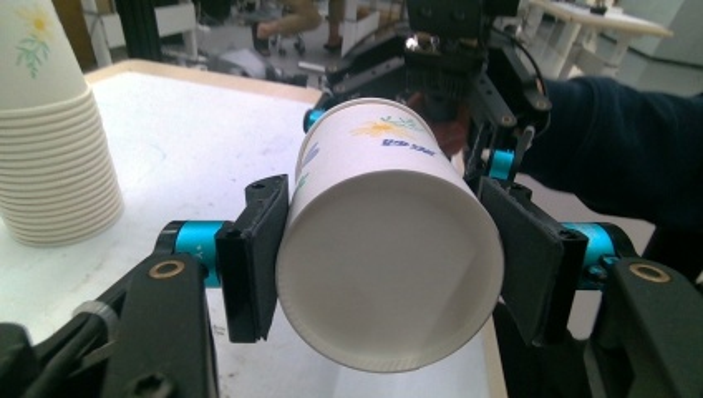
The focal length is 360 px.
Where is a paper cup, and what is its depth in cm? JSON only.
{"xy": [388, 272], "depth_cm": 8.2}
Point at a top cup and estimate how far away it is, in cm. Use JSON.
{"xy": [42, 80], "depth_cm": 20.5}
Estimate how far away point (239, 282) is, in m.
0.075
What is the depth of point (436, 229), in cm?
8.0
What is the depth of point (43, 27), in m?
0.201
